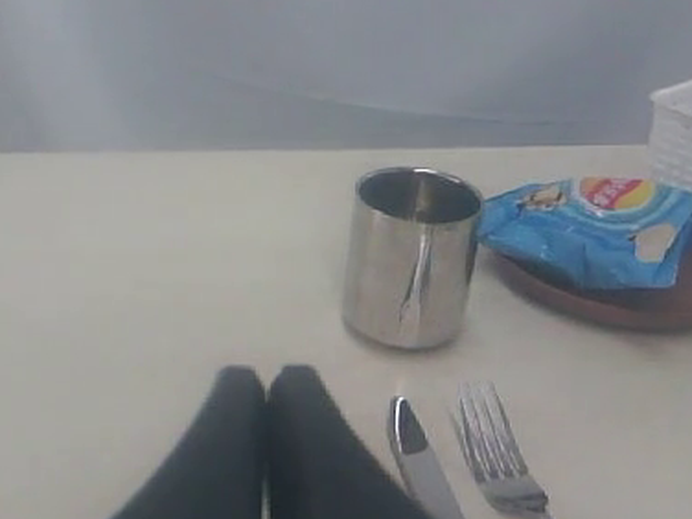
Need to know how much deeper pixel <304, 10> is than pixel <2, 494>.
Answer:
21.4 in more distance.
Measure the straight-line distance from pixel <691, 269> to pixel <534, 475>.
Answer:
I'd say 8.6 in.
For my depth test, please say which of pixel <565, 512> and pixel <691, 269> is the farther object.
Answer:
Pixel <691, 269> is the more distant one.
Of pixel <179, 57> and pixel <534, 475>, which one is farther from the camera?
Answer:
That would be pixel <179, 57>.
Please give distance of pixel <179, 57> from pixel <2, 494>.
Answer:
Estimated: 24.3 in.
Straight-line distance, pixel <530, 69> to pixel <304, 10>?
Answer:
Just about 10.0 in.
